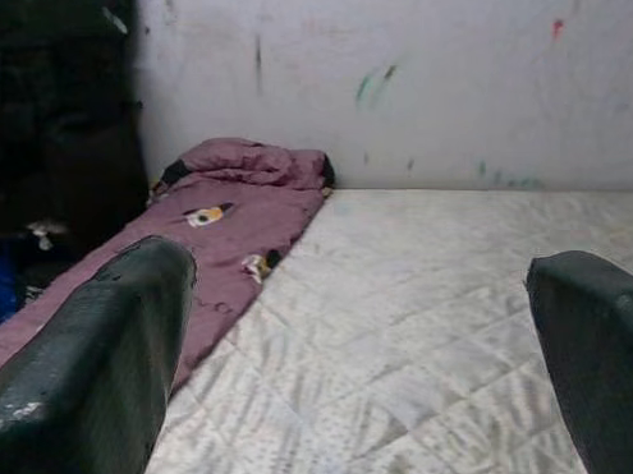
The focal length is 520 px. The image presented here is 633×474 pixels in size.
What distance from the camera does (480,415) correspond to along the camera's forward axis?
645 mm

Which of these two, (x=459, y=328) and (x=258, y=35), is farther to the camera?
(x=258, y=35)

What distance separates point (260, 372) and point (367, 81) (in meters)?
0.867

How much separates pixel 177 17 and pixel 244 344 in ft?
3.238

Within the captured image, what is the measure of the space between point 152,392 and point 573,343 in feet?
0.225

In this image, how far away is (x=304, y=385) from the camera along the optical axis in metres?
0.729

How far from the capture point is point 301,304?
924 millimetres

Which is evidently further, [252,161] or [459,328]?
[252,161]

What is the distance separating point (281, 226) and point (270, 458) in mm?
627

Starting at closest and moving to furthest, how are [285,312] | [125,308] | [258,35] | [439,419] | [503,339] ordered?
1. [125,308]
2. [439,419]
3. [503,339]
4. [285,312]
5. [258,35]

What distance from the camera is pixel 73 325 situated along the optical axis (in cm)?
6.8

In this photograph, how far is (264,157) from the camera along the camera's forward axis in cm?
140.7

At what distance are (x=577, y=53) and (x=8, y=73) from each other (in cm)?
126.7

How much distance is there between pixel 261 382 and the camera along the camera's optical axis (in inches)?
29.28

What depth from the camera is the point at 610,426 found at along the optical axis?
7.6 centimetres

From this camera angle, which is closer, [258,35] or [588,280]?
[588,280]

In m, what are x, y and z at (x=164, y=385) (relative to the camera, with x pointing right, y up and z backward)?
(-0.025, -0.025, -0.086)

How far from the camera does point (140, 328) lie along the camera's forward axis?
7.4 cm

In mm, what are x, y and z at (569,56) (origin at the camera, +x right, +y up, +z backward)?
(593, 422, -1211)

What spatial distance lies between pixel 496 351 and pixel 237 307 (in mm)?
435

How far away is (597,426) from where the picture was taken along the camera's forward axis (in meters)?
0.079

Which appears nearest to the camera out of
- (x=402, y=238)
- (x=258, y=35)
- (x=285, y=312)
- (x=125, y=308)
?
(x=125, y=308)

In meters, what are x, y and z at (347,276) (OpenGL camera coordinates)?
(0.059, -0.077, -1.001)
